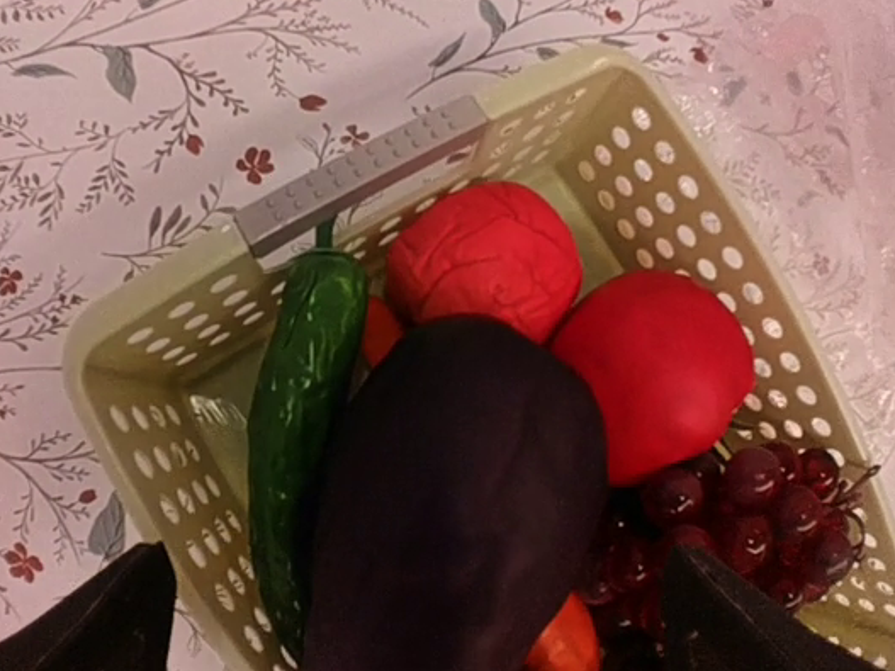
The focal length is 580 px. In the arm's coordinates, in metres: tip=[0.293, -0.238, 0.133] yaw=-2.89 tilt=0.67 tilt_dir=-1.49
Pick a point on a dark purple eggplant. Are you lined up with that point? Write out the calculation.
Dark purple eggplant: at (466, 491)
Going straight down, the gripper lands at: (399, 547)
Error right in the image ≈ 0.015 m
Error up in the image ≈ 0.013 m
Image right, in the arm's axes = (cos(yaw), sin(yaw)) = (cos(-2.89), sin(-2.89)) = (-0.969, -0.249)
Image up, in the arm's axes = (-sin(yaw), cos(yaw)) = (0.249, -0.969)
Move = error right × image right + error up × image up = 0.015 × (-0.969, -0.249) + 0.013 × (0.249, -0.969) = (-0.011, -0.016) m
Target = tip + move = (0.293, -0.238) + (-0.011, -0.016) = (0.282, -0.254) m
Length of the move = √((-0.011)² + (-0.016)²) = 0.019 m
Lined up (within 0.02 m)? 0.019 < 0.02, so yes
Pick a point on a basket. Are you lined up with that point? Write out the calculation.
Basket: at (165, 352)
Going straight down, the gripper lands at: (399, 547)
Error right in the image ≈ -0.073 m
Error up in the image ≈ 0.049 m
Image right, in the arm's axes = (cos(yaw), sin(yaw)) = (cos(-2.89), sin(-2.89)) = (-0.969, -0.249)
Image up, in the arm's axes = (-sin(yaw), cos(yaw)) = (0.249, -0.969)
Move = error right × image right + error up × image up = -0.073 × (-0.969, -0.249) + 0.049 × (0.249, -0.969) = (0.083, -0.029) m
Target = tip + move = (0.293, -0.238) + (0.083, -0.029) = (0.376, -0.267) m
Length of the move = √(0.083² + (-0.029)²) = 0.088 m
Lined up (within 0.02 m)? 0.088 ≥ 0.02, so no
